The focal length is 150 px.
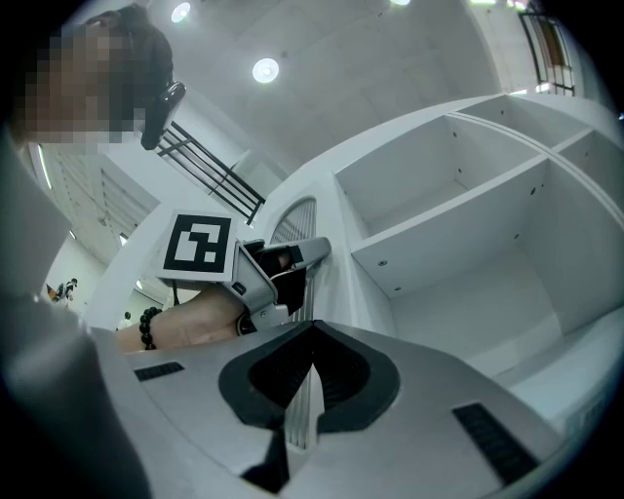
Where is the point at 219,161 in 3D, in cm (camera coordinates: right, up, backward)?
(-144.9, 136.5, -188.8)

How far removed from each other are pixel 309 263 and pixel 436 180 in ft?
1.800

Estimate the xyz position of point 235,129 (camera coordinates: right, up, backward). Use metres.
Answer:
(-1.676, 2.600, -2.472)

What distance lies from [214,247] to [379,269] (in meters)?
0.248

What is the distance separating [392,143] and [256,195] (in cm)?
236.9

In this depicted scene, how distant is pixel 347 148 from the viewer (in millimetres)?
1288

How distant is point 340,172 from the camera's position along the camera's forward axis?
0.423 meters

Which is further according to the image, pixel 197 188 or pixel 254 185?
pixel 254 185

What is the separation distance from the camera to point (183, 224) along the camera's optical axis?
102 mm

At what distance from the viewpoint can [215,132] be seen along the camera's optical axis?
234.4 centimetres

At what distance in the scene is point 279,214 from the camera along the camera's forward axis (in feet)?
1.636

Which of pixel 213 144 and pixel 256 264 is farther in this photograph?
pixel 213 144

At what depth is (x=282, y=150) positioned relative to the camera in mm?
3730

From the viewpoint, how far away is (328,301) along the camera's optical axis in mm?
187

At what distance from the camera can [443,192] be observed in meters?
0.396

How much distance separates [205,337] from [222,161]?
10.638 ft

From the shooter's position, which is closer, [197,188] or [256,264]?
[256,264]
